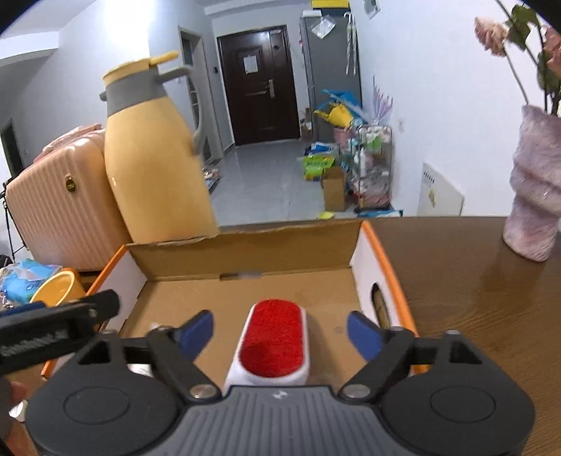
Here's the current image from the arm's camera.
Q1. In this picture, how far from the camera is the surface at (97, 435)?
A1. Close to 3.3 cm.

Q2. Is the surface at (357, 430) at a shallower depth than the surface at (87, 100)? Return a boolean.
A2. true

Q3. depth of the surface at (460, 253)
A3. It's roughly 32.9 cm from the lens.

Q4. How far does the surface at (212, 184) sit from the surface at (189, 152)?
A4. Straight line: 288.2 cm.

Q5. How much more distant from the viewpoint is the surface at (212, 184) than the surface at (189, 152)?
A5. The surface at (212, 184) is 270.2 cm farther back.

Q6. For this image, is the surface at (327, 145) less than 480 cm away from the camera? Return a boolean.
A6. true

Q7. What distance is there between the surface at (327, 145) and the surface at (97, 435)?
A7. I get 280.2 cm.

